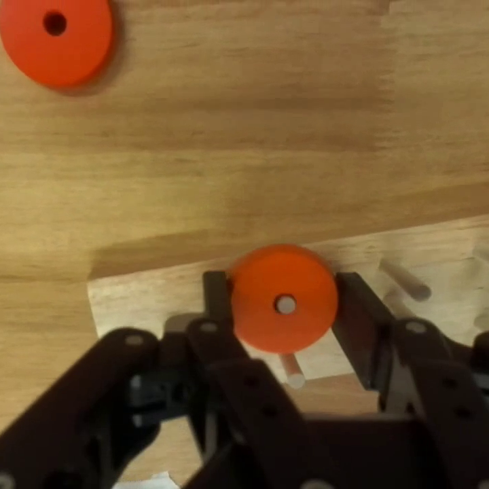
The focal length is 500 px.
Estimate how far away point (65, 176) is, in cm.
17.6
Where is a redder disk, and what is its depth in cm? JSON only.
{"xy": [59, 57], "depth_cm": 15.6}
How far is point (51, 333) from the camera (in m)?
0.193
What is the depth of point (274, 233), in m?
0.184
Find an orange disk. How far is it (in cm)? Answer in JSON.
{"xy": [280, 330], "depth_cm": 15.8}
